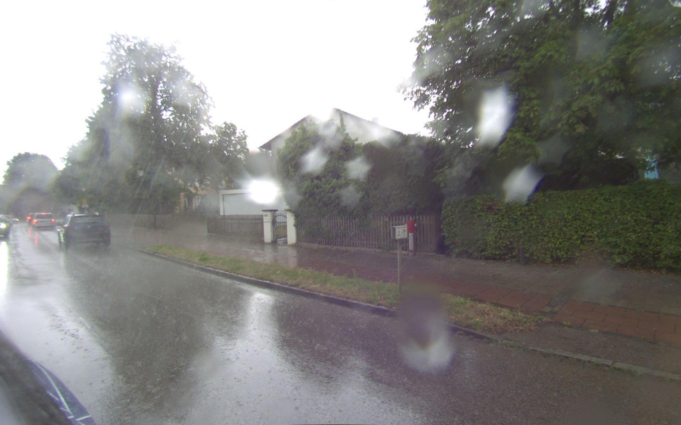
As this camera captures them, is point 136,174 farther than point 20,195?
No

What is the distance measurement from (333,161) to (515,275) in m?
7.27

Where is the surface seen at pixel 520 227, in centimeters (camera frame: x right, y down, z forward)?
(418, 35, 800)

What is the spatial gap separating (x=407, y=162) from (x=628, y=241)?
16.6 ft

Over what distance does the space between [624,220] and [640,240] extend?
0.44 m

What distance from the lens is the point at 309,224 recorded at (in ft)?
41.8

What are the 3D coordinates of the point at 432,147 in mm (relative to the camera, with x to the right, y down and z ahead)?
(2644, -1693, 9646)

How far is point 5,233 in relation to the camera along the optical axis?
78.9 feet

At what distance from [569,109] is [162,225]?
77.2 feet

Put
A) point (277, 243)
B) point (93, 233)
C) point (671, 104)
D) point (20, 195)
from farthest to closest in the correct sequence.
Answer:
point (20, 195), point (93, 233), point (277, 243), point (671, 104)

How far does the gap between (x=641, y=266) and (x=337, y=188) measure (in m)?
7.98

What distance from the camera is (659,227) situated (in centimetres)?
651

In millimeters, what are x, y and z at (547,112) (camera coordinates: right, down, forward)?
(3848, -1738, 6401)

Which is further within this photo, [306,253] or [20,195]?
[20,195]

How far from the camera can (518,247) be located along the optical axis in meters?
8.15

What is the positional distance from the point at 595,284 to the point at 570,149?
8.49 ft

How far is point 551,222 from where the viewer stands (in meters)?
7.60

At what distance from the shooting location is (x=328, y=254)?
11.6 m

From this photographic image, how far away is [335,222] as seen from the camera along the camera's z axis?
471 inches

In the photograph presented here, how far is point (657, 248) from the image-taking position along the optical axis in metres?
6.57

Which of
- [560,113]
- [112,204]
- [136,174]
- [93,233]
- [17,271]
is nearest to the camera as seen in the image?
[560,113]

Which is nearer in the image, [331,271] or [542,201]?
[542,201]

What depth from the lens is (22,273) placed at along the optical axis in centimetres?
932
